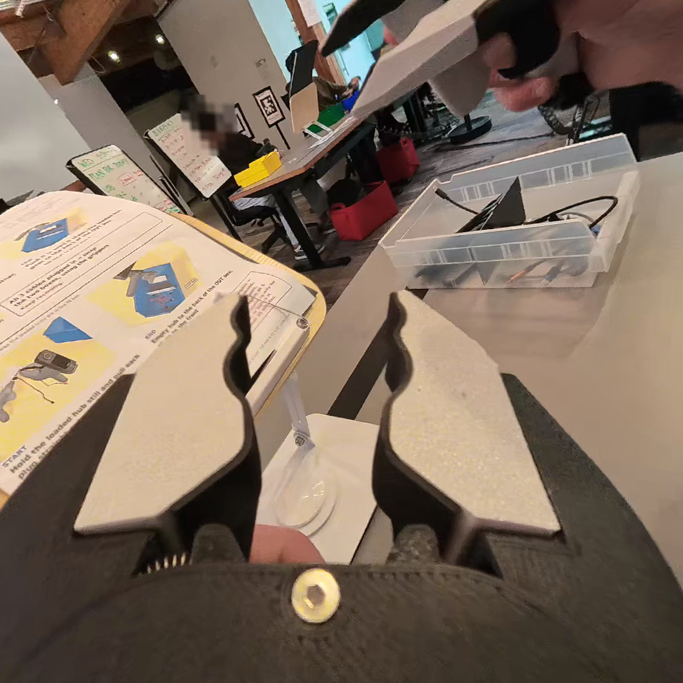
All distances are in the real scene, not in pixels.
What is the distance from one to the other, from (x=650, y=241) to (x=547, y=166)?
0.600ft

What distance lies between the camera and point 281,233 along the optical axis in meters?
3.481

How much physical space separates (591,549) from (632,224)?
62.3 cm

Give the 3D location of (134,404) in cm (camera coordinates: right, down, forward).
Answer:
(-4.5, 1.3, 8.0)

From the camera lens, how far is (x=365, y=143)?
325.5 cm

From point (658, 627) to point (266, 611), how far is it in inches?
1.98

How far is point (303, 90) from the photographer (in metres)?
2.446

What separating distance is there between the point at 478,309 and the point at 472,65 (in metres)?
0.384

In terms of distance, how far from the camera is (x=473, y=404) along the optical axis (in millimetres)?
85

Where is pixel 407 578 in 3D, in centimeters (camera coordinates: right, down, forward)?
(0.8, 3.1, 5.3)

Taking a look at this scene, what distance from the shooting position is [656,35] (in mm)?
209

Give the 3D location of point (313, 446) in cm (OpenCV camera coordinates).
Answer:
(-3.8, 12.8, 47.9)

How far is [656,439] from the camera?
0.334m

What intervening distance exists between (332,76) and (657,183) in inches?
172.40

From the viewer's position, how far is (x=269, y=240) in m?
3.507

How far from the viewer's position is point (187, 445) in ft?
0.236

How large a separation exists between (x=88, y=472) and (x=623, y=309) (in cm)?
51.9

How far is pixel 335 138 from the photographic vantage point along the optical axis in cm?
239.9
